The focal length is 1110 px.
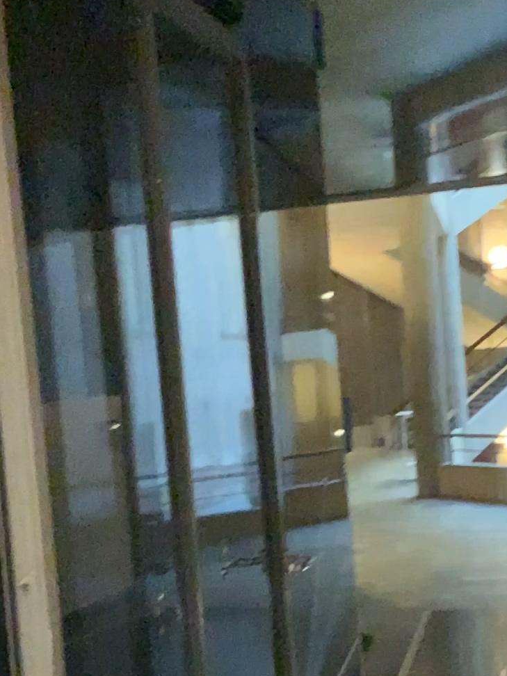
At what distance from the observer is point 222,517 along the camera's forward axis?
10.3ft

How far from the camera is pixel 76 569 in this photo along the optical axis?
2.37m

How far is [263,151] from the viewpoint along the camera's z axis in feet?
10.4

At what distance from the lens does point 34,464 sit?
6.06 feet

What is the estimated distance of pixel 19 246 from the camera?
1874 mm

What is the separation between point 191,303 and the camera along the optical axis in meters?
3.04

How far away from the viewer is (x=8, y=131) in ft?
6.18

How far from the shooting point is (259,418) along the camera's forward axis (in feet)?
10.3
